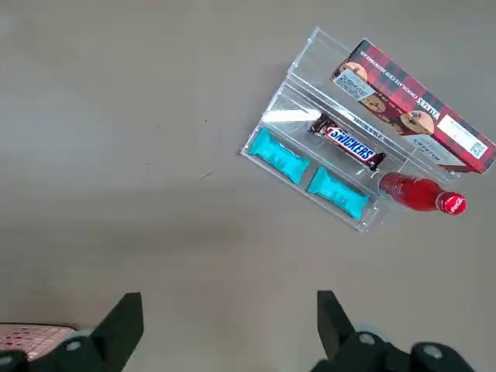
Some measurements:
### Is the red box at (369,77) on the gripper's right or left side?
The answer is right.

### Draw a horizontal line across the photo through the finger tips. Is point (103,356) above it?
No.

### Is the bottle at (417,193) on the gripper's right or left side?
The answer is right.

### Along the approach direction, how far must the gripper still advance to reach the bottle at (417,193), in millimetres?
291 mm more.

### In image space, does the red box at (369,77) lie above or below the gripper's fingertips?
The red box at (369,77) appears above the gripper's fingertips in the frame.

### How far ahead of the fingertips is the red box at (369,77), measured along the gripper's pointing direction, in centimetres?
26.0 cm in the pointing direction.

